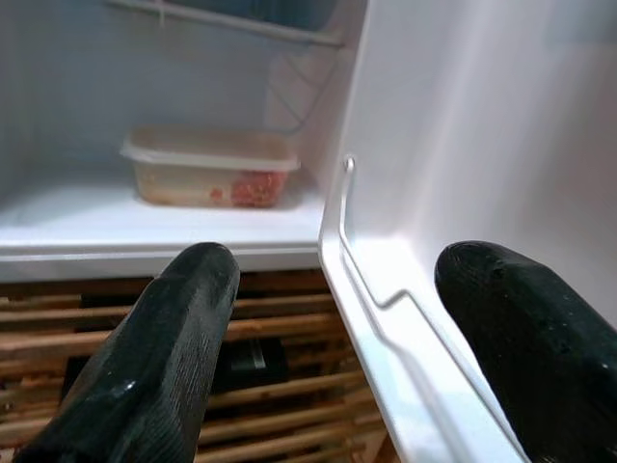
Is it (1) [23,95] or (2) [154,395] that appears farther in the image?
(1) [23,95]

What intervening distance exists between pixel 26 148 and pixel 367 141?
382 millimetres

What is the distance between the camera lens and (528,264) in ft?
0.251

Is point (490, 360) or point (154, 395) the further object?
point (490, 360)

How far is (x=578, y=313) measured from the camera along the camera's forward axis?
6.4cm

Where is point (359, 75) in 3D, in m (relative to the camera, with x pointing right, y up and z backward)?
(0.033, 0.098, -0.253)

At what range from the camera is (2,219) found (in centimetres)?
34.7

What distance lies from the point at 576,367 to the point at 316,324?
1.145 feet

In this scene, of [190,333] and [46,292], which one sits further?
[46,292]

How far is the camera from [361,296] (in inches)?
9.90

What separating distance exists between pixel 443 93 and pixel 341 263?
14.0 centimetres

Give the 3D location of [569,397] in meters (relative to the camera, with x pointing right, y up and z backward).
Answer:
(0.041, -0.027, -0.061)

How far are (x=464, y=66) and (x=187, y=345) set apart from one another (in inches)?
10.37

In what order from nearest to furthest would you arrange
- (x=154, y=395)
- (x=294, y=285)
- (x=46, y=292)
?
(x=154, y=395) < (x=46, y=292) < (x=294, y=285)

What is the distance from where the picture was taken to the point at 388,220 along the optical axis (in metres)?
0.311

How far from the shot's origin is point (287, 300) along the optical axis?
1.329 feet

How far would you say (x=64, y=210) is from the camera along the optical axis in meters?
0.381

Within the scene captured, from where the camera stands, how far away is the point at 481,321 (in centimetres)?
8.4

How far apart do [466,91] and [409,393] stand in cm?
19.5

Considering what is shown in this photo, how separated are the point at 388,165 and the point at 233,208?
8.71 inches

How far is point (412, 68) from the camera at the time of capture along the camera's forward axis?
26.3 cm

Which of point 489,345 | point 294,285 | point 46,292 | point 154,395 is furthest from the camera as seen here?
point 294,285

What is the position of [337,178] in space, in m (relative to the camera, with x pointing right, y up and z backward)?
(0.021, 0.035, -0.284)
